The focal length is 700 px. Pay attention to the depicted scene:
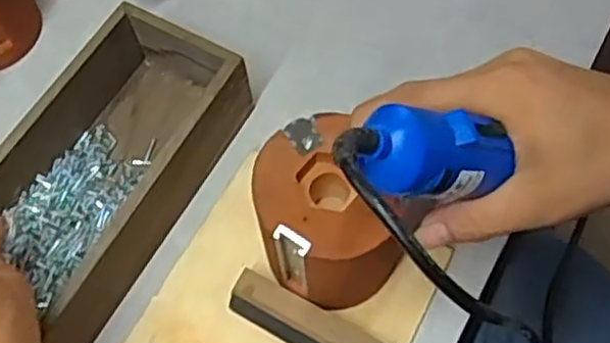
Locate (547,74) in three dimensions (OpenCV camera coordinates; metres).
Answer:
(0.112, -0.046, 0.328)

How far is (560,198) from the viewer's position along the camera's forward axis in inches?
12.70

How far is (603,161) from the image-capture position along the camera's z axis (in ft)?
1.04

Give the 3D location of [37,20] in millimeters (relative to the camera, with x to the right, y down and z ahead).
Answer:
(-211, -119, 529)

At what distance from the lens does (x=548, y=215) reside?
1.066 feet

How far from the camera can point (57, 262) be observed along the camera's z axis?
0.43 meters

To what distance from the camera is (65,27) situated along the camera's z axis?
1.766ft

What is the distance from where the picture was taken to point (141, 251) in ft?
1.35

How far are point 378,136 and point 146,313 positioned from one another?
0.703 ft

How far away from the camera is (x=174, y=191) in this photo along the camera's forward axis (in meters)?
0.43

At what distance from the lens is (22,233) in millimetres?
438

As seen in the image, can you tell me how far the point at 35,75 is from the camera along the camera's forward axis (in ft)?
1.70

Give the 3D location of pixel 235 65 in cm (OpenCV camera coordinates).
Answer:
(-4.5, -6.8, 43.7)
